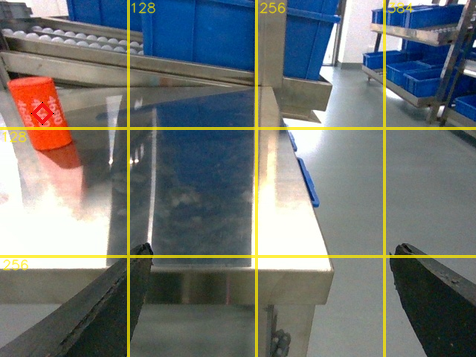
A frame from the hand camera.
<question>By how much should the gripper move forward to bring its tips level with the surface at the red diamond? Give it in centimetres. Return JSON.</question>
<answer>{"result_cm": 27.9}</answer>
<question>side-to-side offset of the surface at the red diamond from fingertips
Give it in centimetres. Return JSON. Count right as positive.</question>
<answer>{"right_cm": -26.1}</answer>
